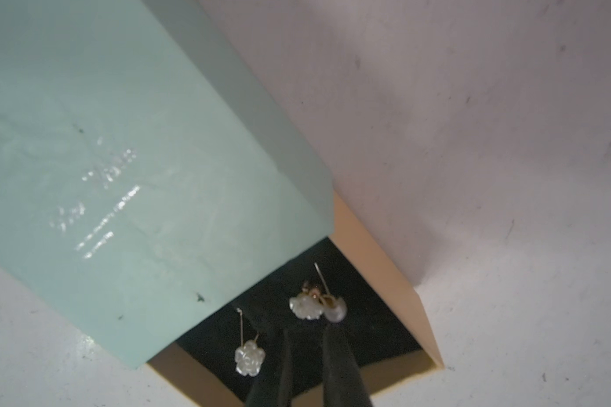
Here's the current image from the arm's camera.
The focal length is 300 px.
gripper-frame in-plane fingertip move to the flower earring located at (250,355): Left 1.5cm and down 2.6cm.
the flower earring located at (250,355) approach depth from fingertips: 1.3cm.
